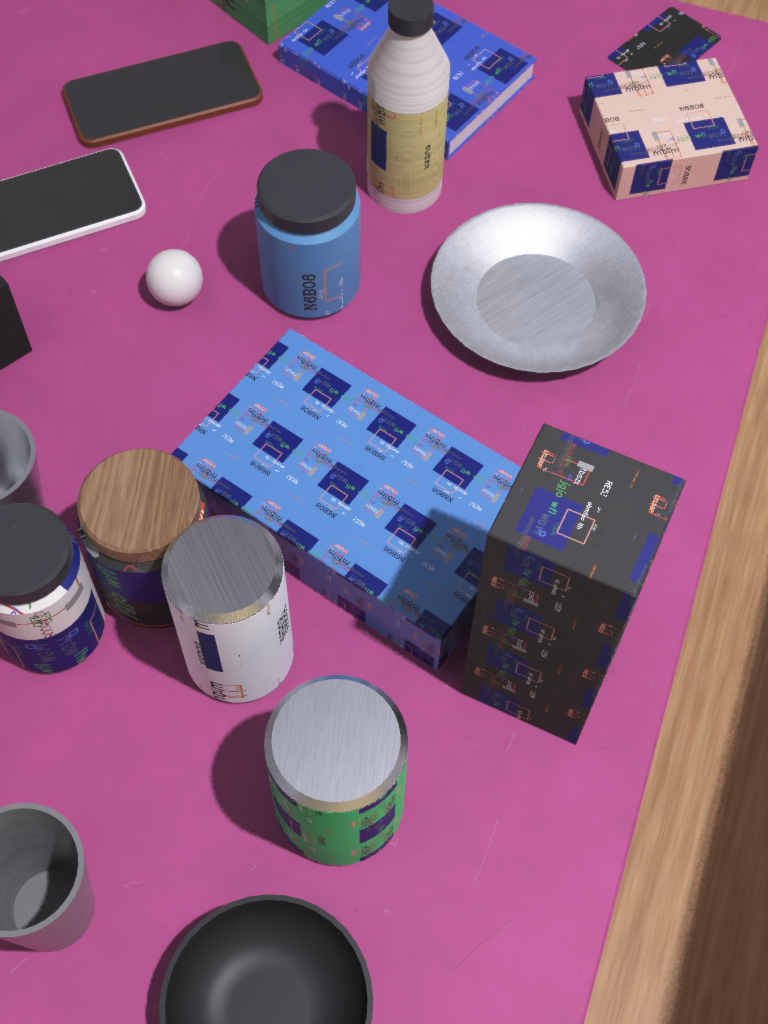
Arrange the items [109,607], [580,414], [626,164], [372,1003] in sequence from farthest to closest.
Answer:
1. [626,164]
2. [580,414]
3. [109,607]
4. [372,1003]

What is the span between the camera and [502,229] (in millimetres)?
975

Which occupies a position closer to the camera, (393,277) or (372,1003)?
(372,1003)

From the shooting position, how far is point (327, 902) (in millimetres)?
748

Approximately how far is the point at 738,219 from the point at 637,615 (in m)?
0.345

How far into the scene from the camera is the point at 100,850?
29.97 inches

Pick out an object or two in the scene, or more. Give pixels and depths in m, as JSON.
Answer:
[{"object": "ball", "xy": [174, 277], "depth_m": 0.922}, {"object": "cup", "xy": [42, 879], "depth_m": 0.749}]

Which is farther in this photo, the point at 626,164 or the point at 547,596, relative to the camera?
the point at 626,164

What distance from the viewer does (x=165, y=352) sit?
3.064 feet

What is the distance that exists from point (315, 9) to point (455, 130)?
0.609 ft

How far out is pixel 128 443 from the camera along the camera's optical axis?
89.6 centimetres

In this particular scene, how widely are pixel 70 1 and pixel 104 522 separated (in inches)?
22.48

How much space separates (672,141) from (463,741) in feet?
1.595

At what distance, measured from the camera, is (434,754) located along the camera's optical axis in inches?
31.17

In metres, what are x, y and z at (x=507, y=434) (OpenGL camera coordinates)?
(0.084, 0.053, -0.904)

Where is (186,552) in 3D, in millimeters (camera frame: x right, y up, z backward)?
(-107, -22, -719)

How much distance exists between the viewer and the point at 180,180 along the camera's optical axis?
1013mm

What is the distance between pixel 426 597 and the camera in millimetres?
789
